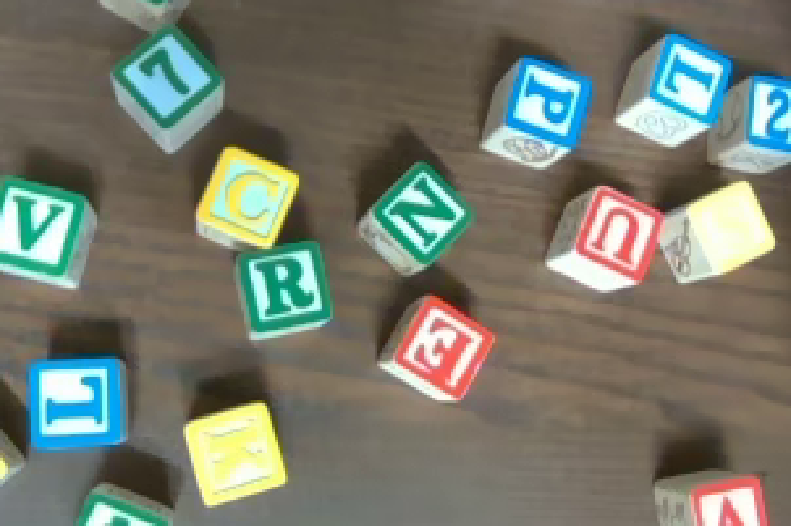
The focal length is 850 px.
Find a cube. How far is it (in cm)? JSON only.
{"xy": [682, 74], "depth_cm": 33.8}
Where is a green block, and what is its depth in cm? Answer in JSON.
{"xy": [278, 273], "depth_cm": 30.7}
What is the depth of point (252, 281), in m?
0.305
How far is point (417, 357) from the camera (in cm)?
31.3
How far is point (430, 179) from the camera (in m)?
0.318
